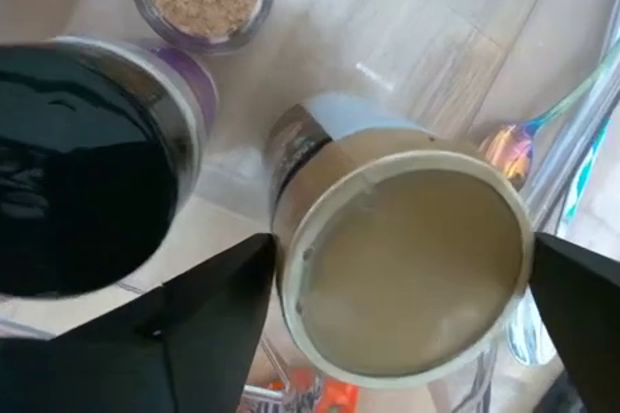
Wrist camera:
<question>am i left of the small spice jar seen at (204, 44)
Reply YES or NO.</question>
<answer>NO.</answer>
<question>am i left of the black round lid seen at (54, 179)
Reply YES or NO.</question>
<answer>NO.</answer>
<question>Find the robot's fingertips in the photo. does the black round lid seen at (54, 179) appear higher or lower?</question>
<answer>Higher.</answer>
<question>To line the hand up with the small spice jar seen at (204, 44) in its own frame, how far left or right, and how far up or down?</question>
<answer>Left: 2.1 inches, up: 1.9 inches.</answer>
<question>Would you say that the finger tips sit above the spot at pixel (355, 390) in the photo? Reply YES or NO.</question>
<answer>YES.</answer>
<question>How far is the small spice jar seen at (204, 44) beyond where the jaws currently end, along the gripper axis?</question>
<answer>Roughly 1.2 inches.</answer>
